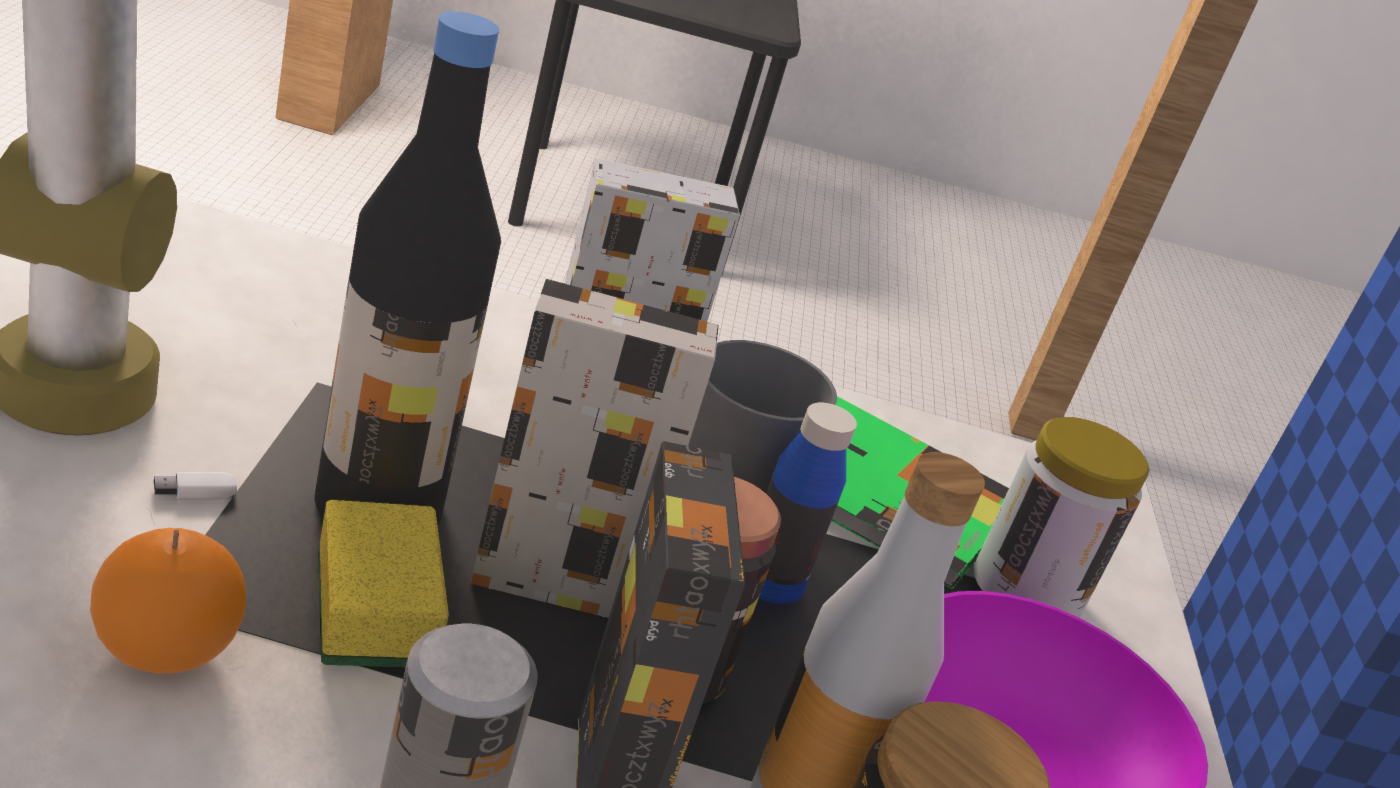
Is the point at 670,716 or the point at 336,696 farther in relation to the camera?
the point at 336,696

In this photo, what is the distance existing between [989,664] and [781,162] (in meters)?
2.520

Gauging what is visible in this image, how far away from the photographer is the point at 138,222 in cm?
80.9

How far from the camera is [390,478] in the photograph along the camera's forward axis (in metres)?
0.824

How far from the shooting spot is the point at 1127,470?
90.1cm

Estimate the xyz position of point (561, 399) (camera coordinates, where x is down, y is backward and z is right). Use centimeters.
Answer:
(0.3, -77.2, -7.3)

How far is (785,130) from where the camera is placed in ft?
11.196

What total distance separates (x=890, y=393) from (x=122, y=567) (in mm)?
1931

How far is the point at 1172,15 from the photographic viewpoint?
127.90 inches

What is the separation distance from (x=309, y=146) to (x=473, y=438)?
1937mm

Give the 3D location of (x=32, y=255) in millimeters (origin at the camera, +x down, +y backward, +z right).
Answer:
(-76, -811, -368)

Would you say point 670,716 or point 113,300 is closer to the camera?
point 670,716

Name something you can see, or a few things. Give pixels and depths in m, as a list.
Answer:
- USB stick (196, 485): 0.834 m

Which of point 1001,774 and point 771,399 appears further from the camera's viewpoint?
point 771,399

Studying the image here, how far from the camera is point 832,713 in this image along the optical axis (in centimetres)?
66.4

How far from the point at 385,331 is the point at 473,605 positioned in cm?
16.4

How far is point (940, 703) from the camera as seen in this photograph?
65.7 cm

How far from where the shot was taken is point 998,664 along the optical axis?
2.882 feet
